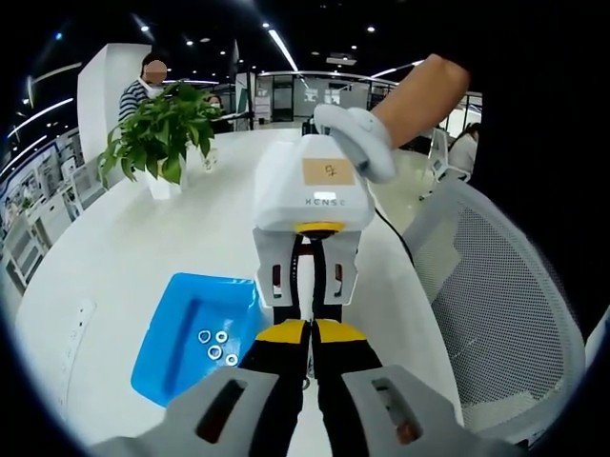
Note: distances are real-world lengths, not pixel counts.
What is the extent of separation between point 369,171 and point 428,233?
290mm

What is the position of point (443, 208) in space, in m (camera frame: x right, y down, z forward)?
(0.239, -0.036, 0.298)

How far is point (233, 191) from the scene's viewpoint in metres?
0.522

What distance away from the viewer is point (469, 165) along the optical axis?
1534 mm

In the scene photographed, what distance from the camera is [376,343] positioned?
0.207 meters

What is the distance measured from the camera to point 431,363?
6.80 inches

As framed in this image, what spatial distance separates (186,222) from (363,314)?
1.338 ft

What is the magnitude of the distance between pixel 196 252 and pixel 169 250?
0.069 meters

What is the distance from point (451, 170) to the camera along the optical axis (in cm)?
161.0

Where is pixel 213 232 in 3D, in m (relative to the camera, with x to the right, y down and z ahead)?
(-0.193, 0.007, 0.373)

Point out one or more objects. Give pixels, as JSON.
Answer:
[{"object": "grey mesh chair", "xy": [496, 287]}]

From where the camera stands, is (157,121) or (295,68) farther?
(295,68)

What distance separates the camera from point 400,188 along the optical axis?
2483 millimetres

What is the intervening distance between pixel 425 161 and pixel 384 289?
4752mm

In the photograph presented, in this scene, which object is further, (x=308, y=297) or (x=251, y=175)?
(x=251, y=175)

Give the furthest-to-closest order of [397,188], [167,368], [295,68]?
[295,68]
[397,188]
[167,368]

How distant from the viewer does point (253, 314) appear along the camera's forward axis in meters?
0.197

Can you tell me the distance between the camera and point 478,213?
0.231 m
